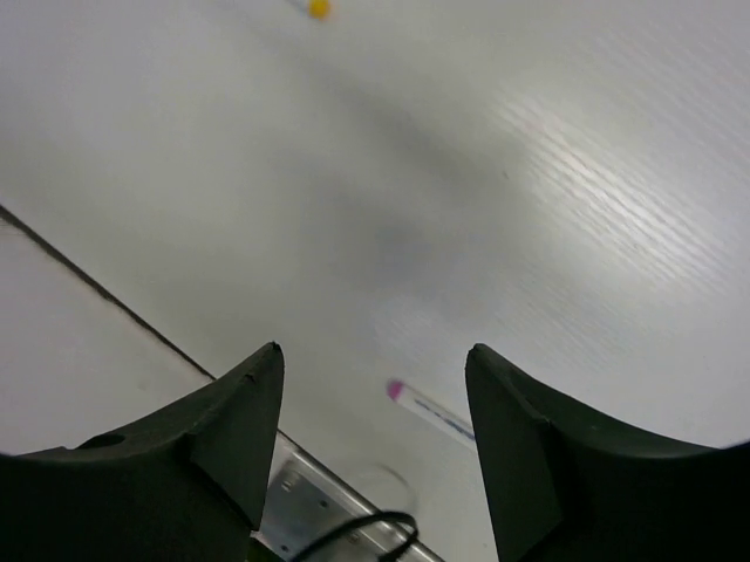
**Question:** How far apart sideways are the gripper tips and the pink-capped marker, and in what direction? Report lengths in inches. Format: JSON Use signs: + is left.
**Answer:** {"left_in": -0.6}

**Question:** If we only count the gripper's forward direction, how far is the pink-capped marker from the fingertips? Report lengths in inches. Format: JSON
**Answer:** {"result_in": 2.6}

